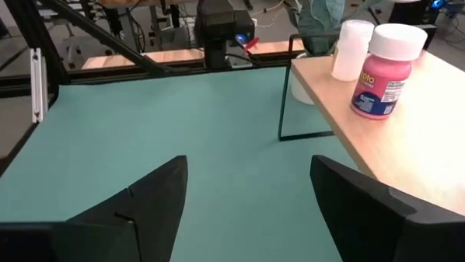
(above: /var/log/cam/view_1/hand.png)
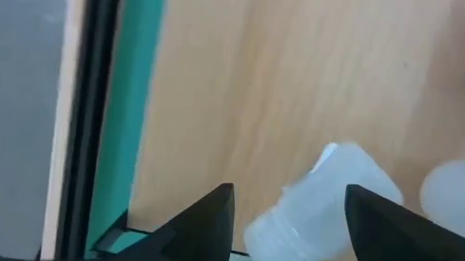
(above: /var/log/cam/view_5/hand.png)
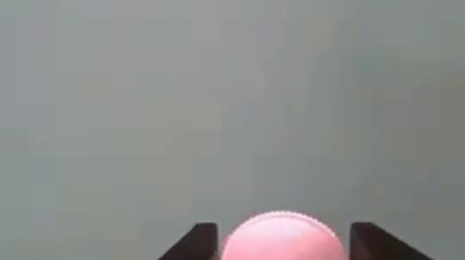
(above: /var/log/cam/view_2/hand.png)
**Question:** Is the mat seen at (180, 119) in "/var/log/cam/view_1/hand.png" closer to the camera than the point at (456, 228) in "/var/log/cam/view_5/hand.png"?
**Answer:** no

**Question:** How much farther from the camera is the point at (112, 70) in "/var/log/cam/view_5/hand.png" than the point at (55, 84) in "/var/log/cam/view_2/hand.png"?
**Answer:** 9.4 centimeters

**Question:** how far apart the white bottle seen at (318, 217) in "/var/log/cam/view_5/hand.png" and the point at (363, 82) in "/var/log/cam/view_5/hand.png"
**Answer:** about 6.4 centimeters

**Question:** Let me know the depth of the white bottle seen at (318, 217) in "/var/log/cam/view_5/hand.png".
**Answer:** about 13.4 centimeters

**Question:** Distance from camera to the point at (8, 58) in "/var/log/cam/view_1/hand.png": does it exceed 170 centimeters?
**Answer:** yes

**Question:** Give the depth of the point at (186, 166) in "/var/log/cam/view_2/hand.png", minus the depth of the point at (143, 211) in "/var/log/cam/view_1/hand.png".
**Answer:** 11.4 centimeters

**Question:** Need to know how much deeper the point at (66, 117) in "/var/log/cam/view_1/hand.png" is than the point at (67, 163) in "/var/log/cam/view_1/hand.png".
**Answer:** about 9.3 centimeters

